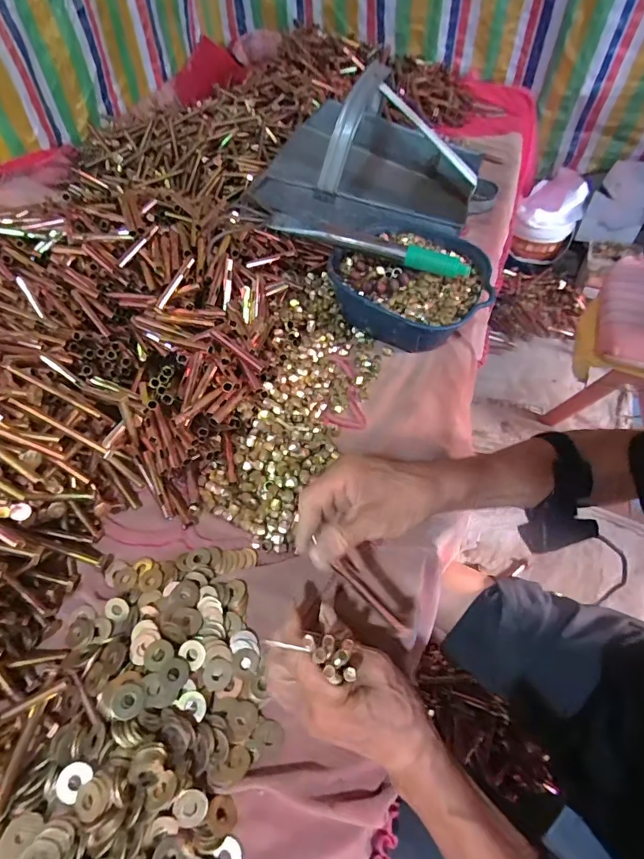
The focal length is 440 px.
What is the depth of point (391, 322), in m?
0.609
